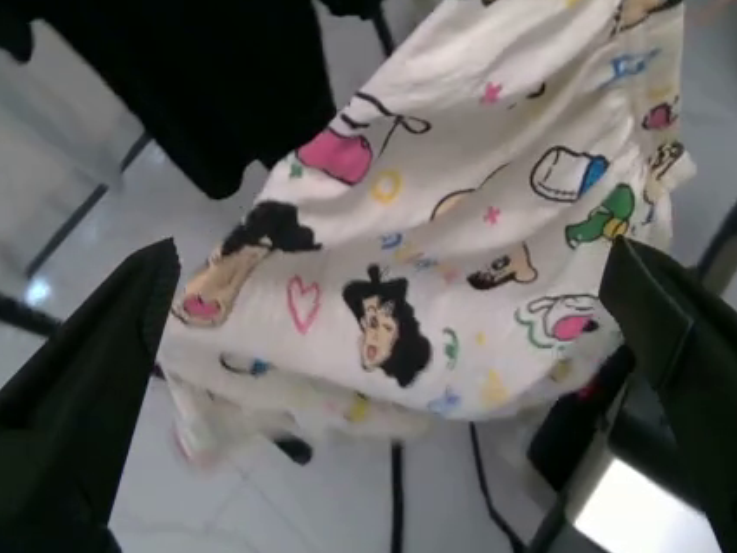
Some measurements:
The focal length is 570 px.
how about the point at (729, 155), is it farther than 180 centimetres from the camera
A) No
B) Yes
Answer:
A) No
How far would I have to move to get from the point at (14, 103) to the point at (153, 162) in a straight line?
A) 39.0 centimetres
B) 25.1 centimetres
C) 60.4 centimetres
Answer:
A) 39.0 centimetres
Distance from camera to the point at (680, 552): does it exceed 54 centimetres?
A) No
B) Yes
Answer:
A) No
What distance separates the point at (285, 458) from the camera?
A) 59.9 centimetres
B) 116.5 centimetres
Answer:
B) 116.5 centimetres
